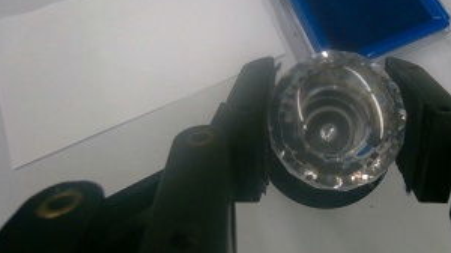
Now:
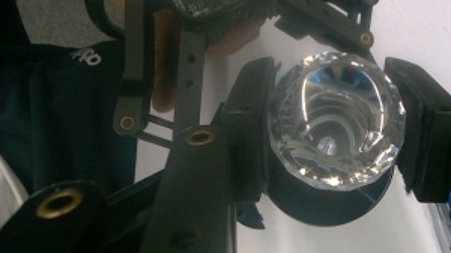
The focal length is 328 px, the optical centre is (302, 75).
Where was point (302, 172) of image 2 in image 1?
moved
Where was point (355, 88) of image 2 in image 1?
moved
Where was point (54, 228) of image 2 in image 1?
on the gripper
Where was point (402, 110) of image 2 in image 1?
moved
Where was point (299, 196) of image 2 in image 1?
moved
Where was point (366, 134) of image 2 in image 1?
moved
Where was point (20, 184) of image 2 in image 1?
out of view
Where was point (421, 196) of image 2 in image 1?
on the gripper
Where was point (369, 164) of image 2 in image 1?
moved
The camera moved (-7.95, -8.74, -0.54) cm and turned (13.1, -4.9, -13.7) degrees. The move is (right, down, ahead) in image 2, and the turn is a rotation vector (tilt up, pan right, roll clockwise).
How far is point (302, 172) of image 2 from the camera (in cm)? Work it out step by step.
In image 1: it moved, so can't triangulate
Estimated depth ≈ 7.7 cm
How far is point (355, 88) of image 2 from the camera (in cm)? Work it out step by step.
In image 1: it moved, so can't triangulate
Estimated depth ≈ 8.6 cm
